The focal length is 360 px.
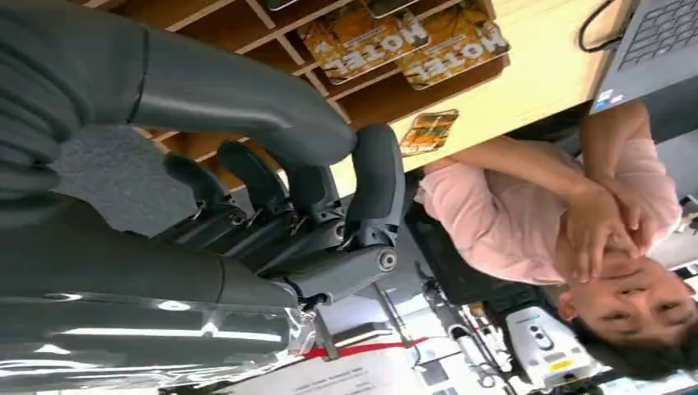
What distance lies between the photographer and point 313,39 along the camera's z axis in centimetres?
23.5

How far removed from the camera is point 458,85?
27.2 centimetres

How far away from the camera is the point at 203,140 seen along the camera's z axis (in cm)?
24.6

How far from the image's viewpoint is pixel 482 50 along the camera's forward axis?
0.252 m

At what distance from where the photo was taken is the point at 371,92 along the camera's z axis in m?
0.285

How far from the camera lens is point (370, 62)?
0.229 metres

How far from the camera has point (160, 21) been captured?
0.653ft

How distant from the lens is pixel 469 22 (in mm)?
256

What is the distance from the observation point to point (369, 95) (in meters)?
0.284
